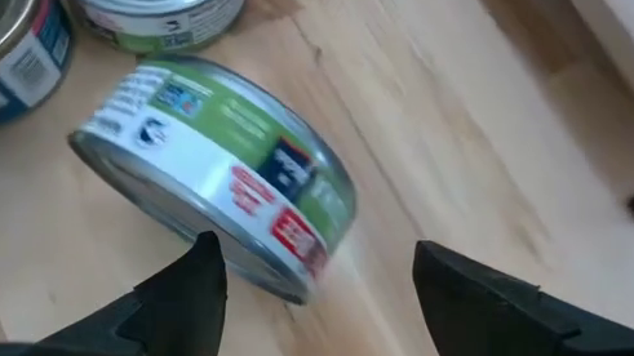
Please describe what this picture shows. A robot or hand-held gripper with two black fingers is near a tilted can with a green and white label on a wooden surface, with parts of two other cans at the upper left.
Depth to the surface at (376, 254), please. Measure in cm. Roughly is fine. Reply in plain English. 18cm, roughly.
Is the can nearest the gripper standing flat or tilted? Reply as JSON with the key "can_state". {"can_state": "tilted"}
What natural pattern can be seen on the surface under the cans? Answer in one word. Woodgrain
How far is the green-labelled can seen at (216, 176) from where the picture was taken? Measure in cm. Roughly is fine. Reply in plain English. The green-labelled can seen at (216, 176) sits about 9cm away.
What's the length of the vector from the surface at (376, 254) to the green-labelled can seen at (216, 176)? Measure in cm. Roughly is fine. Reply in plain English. approx 11cm
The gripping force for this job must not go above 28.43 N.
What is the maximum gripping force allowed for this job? 28.43 N
